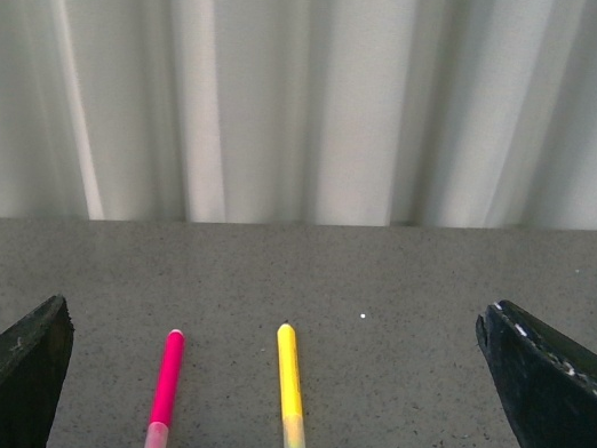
Input: Which side of the image would the pink pen at pixel (154, 447) move toward on its way to the yellow marker at pixel (296, 426), the left or the right?
Output: right
Input: Which vertical direction in image space decreases the gripper's distance from the pink pen at pixel (154, 447)?
Output: down
